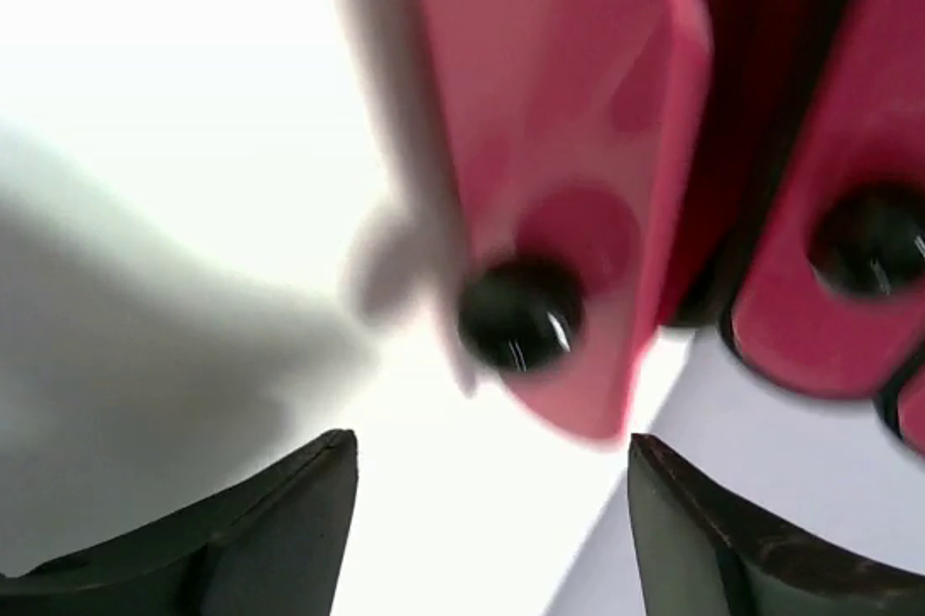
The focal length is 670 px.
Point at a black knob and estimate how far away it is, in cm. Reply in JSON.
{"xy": [519, 310], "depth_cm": 14.2}
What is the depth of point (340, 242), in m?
0.140
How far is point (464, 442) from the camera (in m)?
0.265
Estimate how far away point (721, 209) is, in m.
0.227
